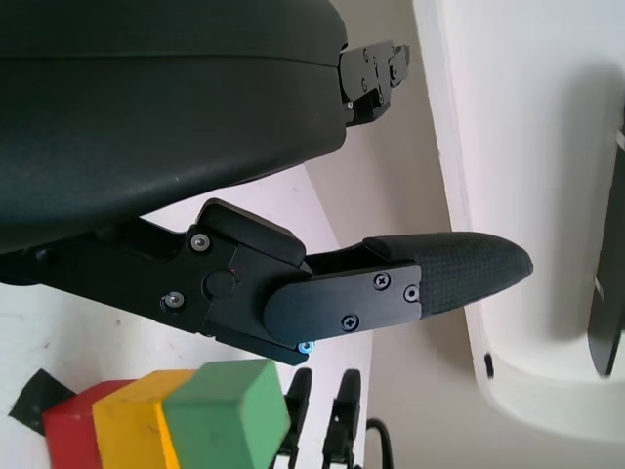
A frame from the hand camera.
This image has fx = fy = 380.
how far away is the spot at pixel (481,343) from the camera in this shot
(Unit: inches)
30.9 inches
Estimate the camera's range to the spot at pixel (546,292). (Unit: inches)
29.8 inches
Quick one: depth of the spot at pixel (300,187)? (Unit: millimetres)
681 millimetres
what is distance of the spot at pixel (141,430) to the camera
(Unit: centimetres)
19.9 centimetres
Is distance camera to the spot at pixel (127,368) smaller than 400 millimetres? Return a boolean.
True
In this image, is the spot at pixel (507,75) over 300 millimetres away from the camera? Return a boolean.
True
